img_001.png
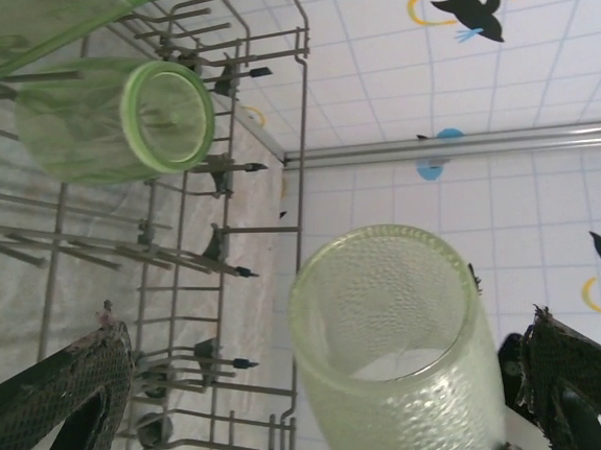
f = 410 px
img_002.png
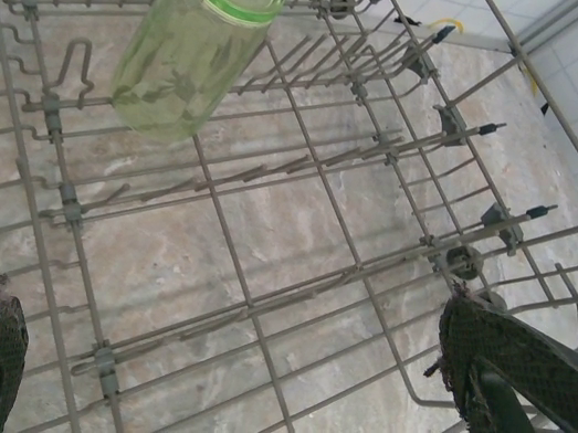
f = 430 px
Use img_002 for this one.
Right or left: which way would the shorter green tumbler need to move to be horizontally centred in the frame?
right
